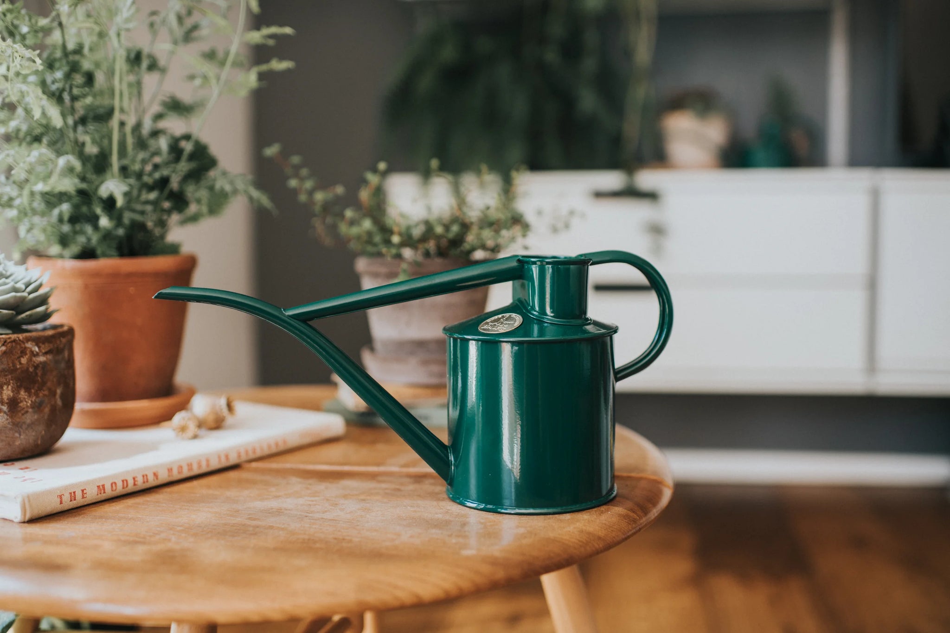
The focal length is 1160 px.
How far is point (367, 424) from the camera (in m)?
1.12
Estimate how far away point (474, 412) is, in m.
0.81
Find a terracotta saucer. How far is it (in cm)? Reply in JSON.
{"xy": [131, 411], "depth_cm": 100.3}
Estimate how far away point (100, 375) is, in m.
1.00
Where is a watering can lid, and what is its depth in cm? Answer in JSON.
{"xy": [525, 327], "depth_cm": 80.8}
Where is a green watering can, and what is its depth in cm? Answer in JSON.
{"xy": [501, 380], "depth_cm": 80.3}
